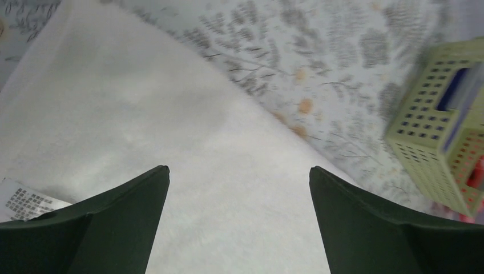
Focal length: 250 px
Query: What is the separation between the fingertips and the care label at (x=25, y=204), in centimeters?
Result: 15.5 centimeters
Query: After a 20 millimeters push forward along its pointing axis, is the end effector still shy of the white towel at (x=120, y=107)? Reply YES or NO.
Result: YES
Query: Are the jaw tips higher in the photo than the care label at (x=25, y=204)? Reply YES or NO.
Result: YES
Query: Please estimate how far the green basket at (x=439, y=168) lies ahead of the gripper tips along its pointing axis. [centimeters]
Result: 12.4 centimeters
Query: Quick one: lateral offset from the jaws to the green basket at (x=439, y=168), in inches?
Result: 11.8 inches right
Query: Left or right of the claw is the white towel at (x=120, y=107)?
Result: left
